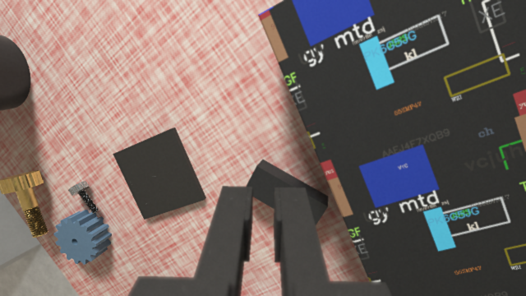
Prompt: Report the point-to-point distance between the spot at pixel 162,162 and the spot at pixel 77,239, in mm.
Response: 106

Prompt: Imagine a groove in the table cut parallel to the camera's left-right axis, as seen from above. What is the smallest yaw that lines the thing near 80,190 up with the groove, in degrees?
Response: 55

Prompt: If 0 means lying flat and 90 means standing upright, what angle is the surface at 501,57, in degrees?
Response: 0

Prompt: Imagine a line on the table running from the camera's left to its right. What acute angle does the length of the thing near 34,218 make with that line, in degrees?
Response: 79

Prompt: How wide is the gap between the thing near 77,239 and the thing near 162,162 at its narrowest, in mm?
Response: 42

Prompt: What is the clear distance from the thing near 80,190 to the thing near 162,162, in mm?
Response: 37

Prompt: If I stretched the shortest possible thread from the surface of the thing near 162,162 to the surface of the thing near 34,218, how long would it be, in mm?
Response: 79

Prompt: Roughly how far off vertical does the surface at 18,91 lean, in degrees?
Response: 8

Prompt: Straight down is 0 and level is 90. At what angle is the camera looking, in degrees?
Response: 18

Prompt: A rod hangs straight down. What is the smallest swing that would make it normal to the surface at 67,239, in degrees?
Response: 1

